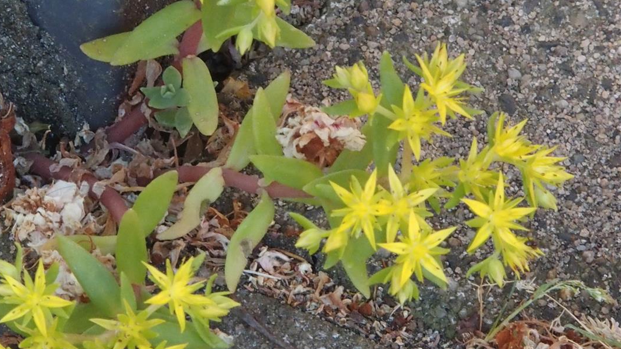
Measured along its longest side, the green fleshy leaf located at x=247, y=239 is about 0.8 in.
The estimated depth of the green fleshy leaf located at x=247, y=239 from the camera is 11.6 in.
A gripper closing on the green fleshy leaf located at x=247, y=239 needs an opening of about 0.2 in.
